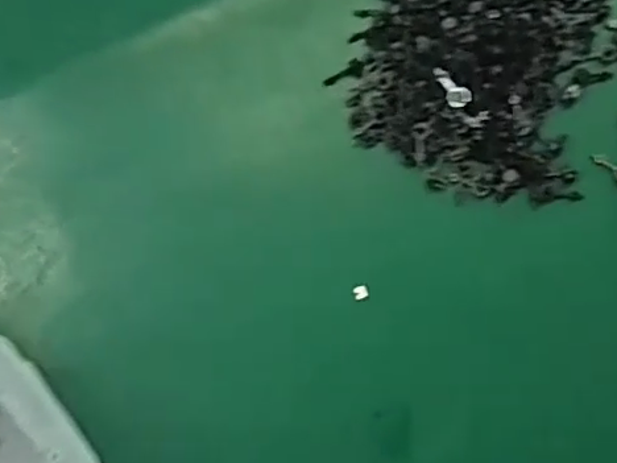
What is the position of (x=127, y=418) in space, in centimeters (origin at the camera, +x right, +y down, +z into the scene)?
(-6.9, 7.2, 29.5)

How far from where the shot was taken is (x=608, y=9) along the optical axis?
284 millimetres

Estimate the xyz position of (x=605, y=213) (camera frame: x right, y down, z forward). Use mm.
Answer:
(121, -8, 289)

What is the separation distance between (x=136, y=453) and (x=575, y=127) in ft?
0.704

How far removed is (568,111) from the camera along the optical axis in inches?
11.21

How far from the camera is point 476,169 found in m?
0.280

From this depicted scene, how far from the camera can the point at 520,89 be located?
28.0 centimetres

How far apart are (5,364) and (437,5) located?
214mm

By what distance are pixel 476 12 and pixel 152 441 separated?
21.1 centimetres

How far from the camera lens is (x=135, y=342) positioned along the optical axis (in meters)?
0.302

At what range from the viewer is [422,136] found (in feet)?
0.928

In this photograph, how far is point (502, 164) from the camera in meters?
0.279

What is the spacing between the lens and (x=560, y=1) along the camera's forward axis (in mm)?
284

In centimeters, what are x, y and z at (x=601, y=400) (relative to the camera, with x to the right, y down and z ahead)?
(12.2, 6.9, 29.7)

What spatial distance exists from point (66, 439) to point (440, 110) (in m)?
0.187

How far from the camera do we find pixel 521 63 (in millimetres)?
277
